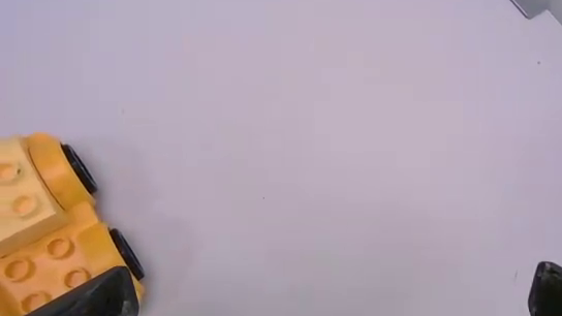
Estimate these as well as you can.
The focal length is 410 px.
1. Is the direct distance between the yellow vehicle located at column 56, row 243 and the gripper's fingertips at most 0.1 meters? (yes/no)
No.
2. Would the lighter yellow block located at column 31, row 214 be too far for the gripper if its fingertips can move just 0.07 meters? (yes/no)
Yes.
